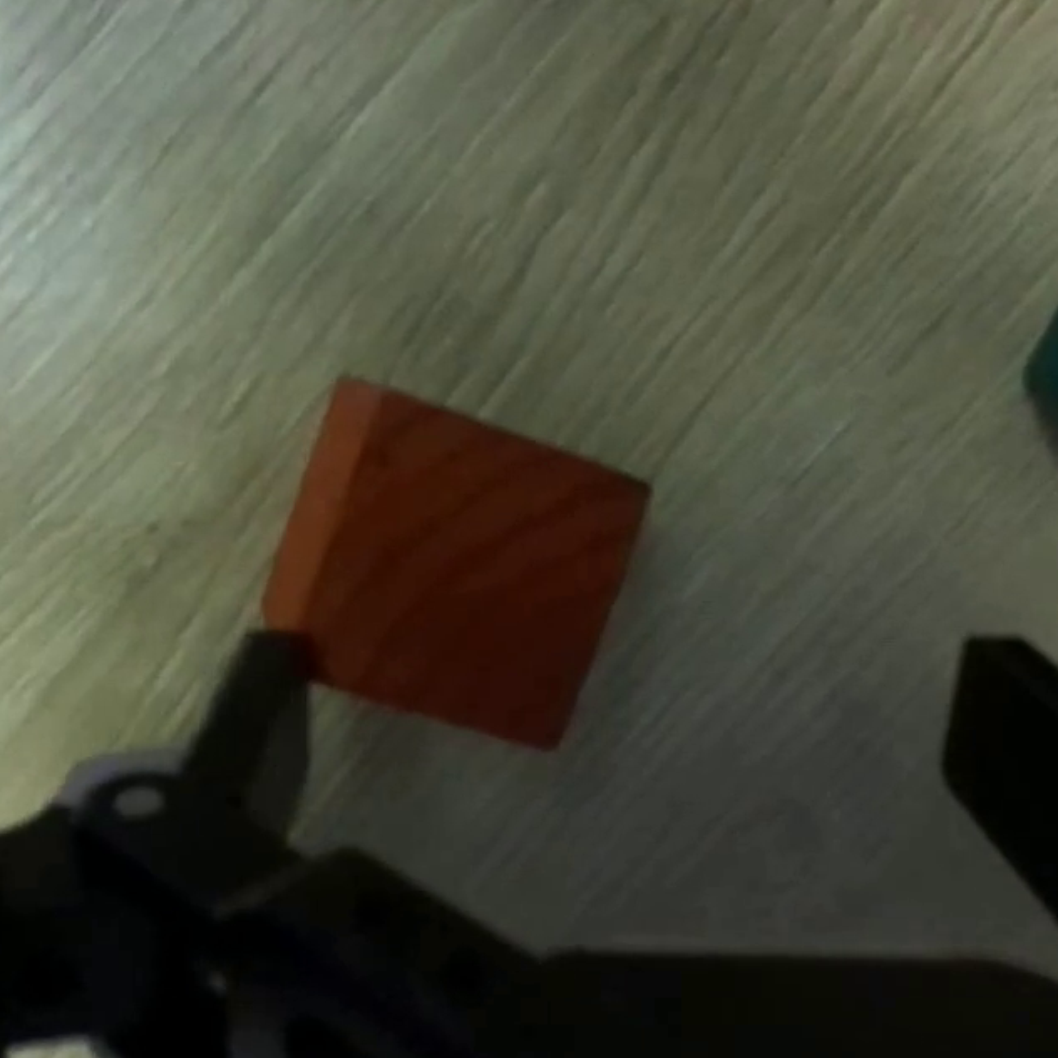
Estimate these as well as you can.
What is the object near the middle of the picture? A reddish-orange block
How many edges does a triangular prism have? A triangular prism has nine edges.
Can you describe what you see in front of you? I see a reddish-orange block lying on a pale surface with a streaky, wood-like grain. The dark fingers of my gripper reach in from the lower left and the right, and a bit of something teal shows at the right edge. The lighting is dim, especially toward the bottom right.
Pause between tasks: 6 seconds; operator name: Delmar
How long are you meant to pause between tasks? I'm meant to pause for 6 seconds between tasks.
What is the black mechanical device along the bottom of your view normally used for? Gripping and picking things up
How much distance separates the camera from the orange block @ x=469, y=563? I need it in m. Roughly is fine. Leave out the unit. 0.16
